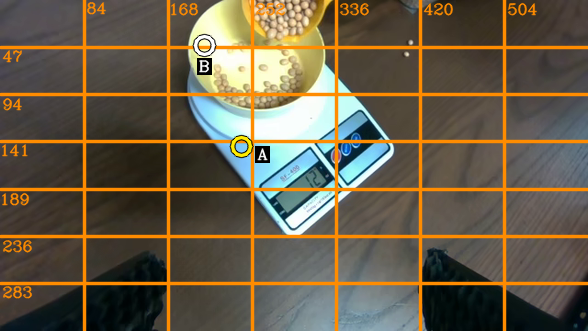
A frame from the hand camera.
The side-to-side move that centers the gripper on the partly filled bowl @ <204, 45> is 84 millimeters to the left.
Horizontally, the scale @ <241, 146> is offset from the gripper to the left.
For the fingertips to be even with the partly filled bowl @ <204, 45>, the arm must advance 221 millimeters.
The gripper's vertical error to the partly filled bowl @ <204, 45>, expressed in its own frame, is 51 millimeters up.
